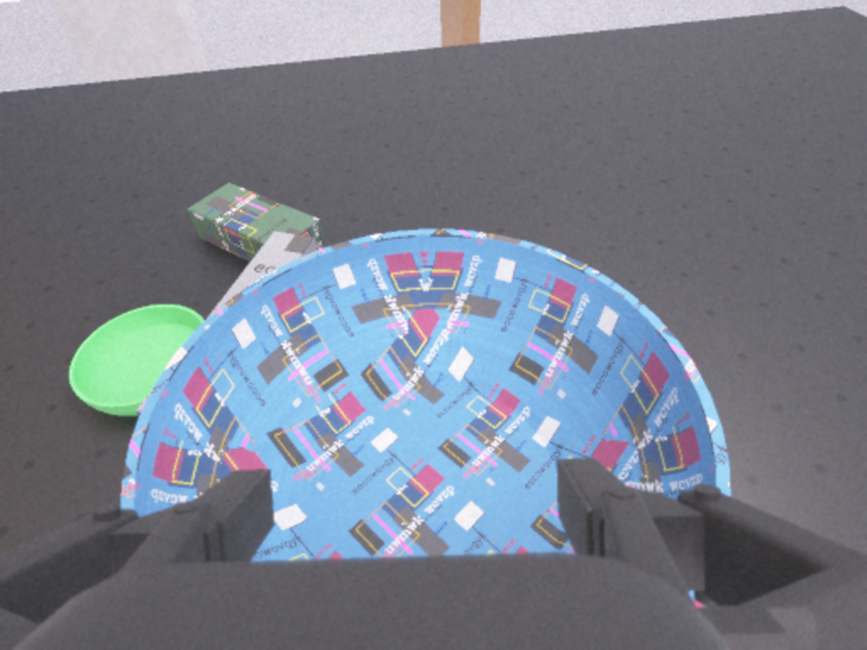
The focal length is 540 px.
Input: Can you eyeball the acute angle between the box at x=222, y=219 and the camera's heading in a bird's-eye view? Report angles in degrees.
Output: 54 deg
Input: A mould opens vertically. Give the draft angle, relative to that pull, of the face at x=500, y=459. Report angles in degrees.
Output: 90 deg
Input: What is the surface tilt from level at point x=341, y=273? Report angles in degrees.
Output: 77 deg
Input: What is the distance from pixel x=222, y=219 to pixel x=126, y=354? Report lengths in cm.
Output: 10.3 cm
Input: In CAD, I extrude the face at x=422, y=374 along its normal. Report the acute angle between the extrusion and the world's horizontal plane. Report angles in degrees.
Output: 49 deg
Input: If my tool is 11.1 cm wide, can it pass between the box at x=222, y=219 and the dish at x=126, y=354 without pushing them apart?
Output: no
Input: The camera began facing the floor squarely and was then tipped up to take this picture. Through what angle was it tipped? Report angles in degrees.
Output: 43 deg
